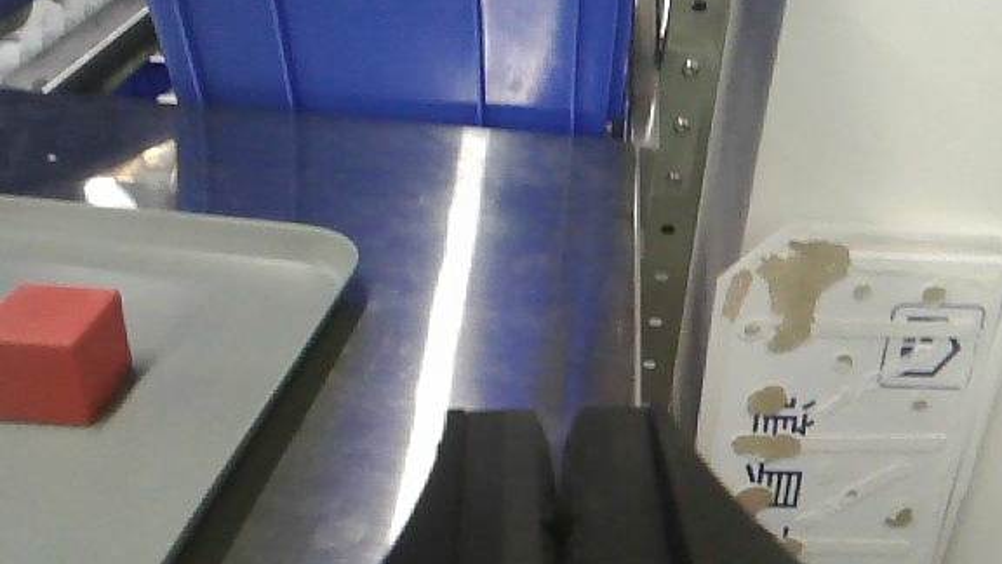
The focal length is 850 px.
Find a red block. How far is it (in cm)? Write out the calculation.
Pixel: (63, 336)
Edge pixels: (66, 286), (66, 423)
Size in pixels = 423 - 286 = 137 px
Physical size ~ 4.7 cm
Distance from the camera = focal length * physical size / size in pixels = 850 * 4.7 / 137 = 29.2 cm
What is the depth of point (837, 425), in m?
0.95
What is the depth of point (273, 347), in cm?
33.3
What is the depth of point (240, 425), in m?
0.29
